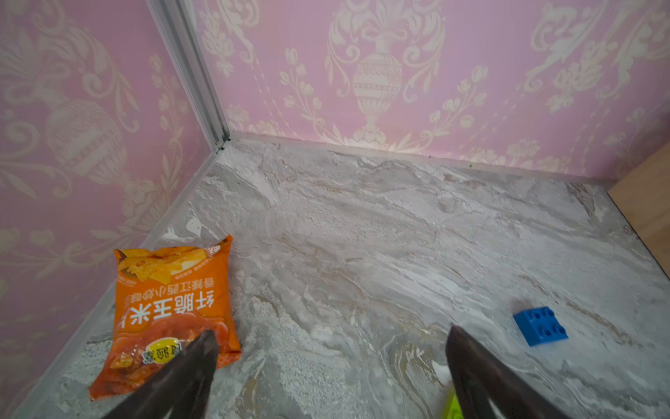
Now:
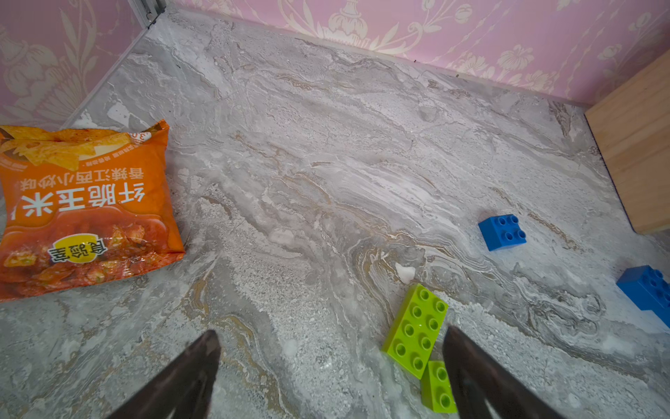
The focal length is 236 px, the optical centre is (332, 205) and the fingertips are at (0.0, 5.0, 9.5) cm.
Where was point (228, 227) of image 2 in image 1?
[275, 325]
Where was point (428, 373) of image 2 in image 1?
out of view
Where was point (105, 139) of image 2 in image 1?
[189, 255]
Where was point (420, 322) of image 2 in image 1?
out of view
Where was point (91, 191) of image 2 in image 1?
[177, 300]
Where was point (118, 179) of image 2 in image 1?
[196, 289]
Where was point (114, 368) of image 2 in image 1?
out of view
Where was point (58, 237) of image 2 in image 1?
[150, 342]
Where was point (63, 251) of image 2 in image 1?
[152, 353]
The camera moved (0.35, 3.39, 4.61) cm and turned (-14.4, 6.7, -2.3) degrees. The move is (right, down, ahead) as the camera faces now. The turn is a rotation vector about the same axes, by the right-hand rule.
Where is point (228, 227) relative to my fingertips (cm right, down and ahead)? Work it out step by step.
Match in image 1: (275, 325)
Lens distortion: small, but non-square pixels can throw off triangulation
Depth by eye ≈ 23.3 cm
Right of the camera ≈ -10.3 cm
Down from the camera ≈ 2.0 cm
From the fingertips = (right, down, depth) − fingertips = (-10.3, 2.0, 23.3) − (0.0, 5.0, 9.5) = (-10.3, -3.0, 13.8) cm
Between the fingers? no
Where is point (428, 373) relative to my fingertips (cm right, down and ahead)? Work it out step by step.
Match in image 1: out of view, so can't triangulate
Depth by eye ≈ 19.2 cm
Right of the camera ≈ 7.8 cm
Down from the camera ≈ 12.8 cm
From the fingertips = (right, down, depth) − fingertips = (7.8, 12.8, 19.2) − (0.0, 5.0, 9.5) = (7.8, 7.8, 9.7) cm
Between the fingers? no
